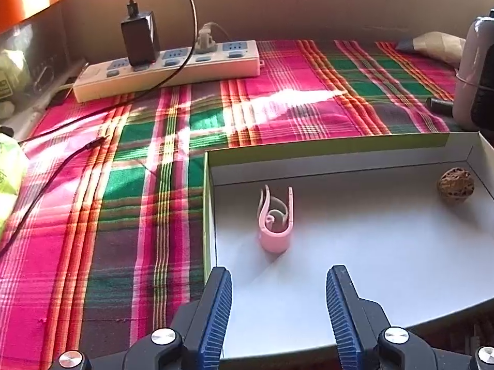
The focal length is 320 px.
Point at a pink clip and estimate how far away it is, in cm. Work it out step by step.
Location: (275, 219)
Edge pixels: (258, 219), (293, 219)
Size in the image = 293 - 258 = 35 px
True size: about 2.2 cm
Depth = focal length * true size / size in the image = 320 * 2.2 / 35 = 20.1 cm
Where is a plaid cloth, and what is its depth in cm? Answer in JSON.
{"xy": [106, 259], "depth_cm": 19.7}
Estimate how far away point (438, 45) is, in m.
0.432
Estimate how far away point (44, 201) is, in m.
0.232
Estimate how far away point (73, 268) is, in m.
0.190
